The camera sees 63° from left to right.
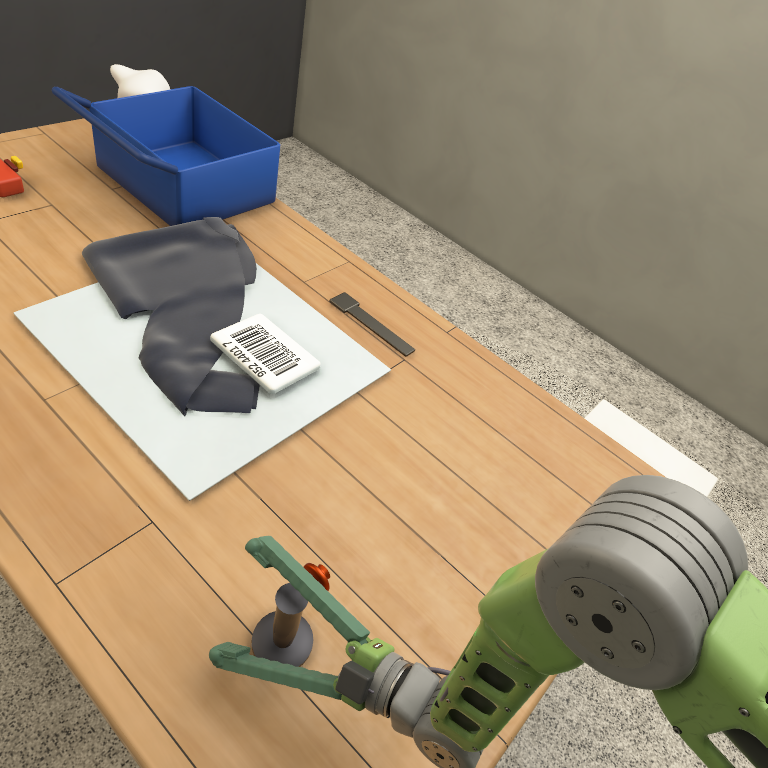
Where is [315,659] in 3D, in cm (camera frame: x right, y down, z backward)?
(-10.0, 40.4, -91.5)

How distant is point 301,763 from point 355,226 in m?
2.61

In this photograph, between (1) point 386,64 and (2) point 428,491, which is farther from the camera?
(1) point 386,64

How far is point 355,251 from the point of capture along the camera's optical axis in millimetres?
2943

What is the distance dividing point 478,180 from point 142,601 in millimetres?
2504

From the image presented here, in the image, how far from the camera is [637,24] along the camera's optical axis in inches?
87.08

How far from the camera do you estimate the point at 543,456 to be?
4.225ft

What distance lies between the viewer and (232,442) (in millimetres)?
1143

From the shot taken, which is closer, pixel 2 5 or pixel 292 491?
pixel 292 491

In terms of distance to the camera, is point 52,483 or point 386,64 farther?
point 386,64

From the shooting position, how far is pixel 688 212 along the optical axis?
237.3cm

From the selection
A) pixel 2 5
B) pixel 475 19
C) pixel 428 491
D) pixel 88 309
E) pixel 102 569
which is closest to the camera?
pixel 102 569

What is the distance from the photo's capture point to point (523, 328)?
2.79 m

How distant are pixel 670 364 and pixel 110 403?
2.33 meters

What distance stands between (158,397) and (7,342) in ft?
1.06

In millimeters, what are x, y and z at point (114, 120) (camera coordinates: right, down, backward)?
(-712, -696, -1651)

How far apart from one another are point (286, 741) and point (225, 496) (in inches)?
15.63

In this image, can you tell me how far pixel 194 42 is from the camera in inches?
110.84

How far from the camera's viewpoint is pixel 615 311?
2754mm

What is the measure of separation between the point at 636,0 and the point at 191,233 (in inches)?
70.47

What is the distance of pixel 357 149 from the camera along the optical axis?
333.8 cm

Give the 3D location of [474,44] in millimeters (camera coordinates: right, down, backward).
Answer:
(383, -1437, -2645)

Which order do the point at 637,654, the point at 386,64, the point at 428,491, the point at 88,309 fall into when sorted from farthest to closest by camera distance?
the point at 386,64 > the point at 88,309 > the point at 428,491 > the point at 637,654
